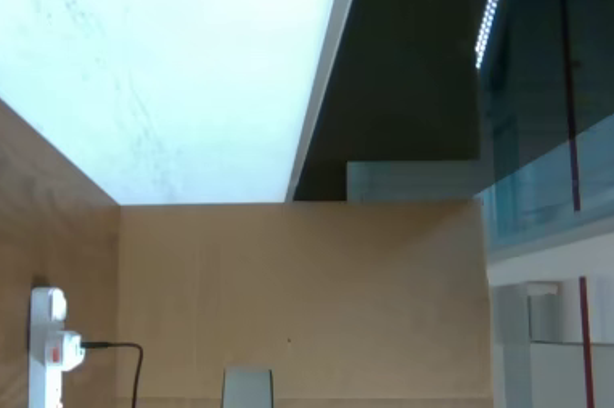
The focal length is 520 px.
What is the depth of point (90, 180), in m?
0.942
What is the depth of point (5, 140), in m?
0.615
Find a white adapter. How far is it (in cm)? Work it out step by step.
Location: (55, 350)
Edges: (30, 367), (73, 368)
Apparent size = sqrt((73 - 30)^2 + (368 - 367)^2) = 43 px
Real size: about 5.6 cm
Depth = focal length * real size / apparent size = 520 * 5.6 / 43 = 67.7 cm
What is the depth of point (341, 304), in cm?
108.3
